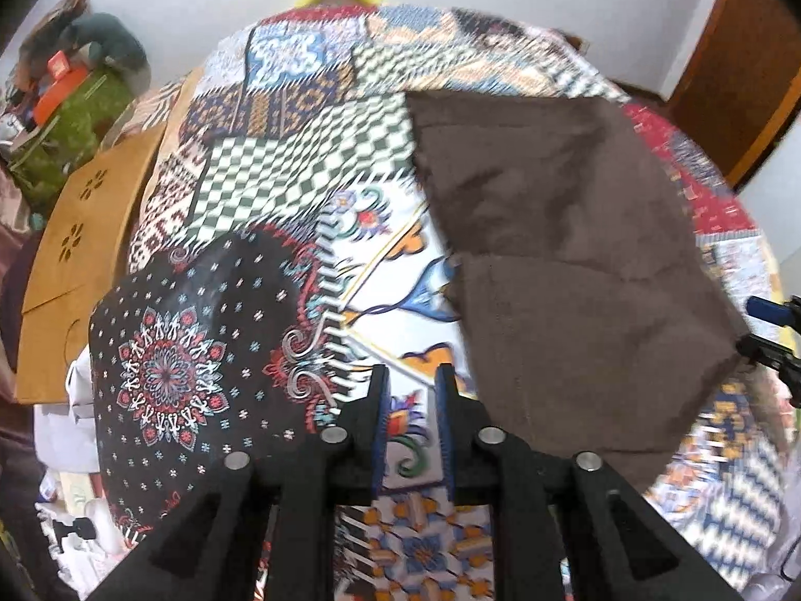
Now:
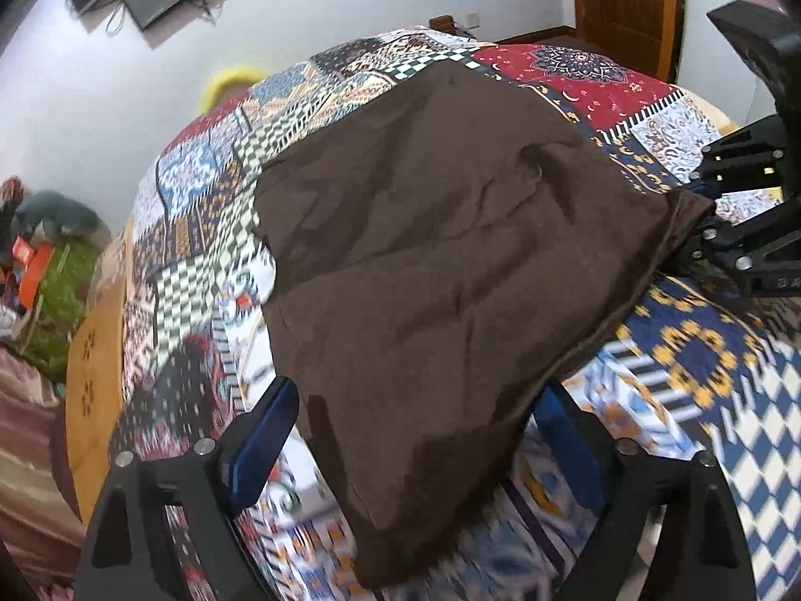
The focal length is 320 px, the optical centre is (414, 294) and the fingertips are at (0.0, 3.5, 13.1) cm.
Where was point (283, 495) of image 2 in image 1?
[407, 455]
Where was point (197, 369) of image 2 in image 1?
[277, 270]
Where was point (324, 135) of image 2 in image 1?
[493, 103]
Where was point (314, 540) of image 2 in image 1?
[433, 508]
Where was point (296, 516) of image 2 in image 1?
[416, 481]
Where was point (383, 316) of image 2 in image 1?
[587, 327]
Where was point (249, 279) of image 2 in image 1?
[381, 199]
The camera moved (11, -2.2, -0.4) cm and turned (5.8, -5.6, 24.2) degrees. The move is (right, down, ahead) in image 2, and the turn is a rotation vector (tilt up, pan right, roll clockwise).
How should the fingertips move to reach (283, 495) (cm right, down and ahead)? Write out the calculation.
In image 1: (407, 455)
Lens distortion: too large to triangulate
Depth by eye: about 13.1 cm
Right of the camera: about -6.7 cm
Down from the camera: about 10.4 cm
Offset = (right, down, depth) - fingertips = (-6.7, 10.4, 13.1) - (0.0, 3.5, 13.1) = (-6.7, 6.9, 0.0) cm
Is that point where the fingertips would close? no
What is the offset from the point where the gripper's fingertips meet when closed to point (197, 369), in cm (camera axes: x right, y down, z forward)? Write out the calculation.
In image 1: (277, 270)
Lens distortion: too large to triangulate
Depth by eye: about 21.8 cm
Right of the camera: about -18.1 cm
Down from the camera: about 6.3 cm
Offset = (right, down, depth) - fingertips = (-18.1, 6.3, 21.8) - (0.0, 3.5, 13.1) = (-18.1, 2.8, 8.7) cm
Is that point where the fingertips would close? no
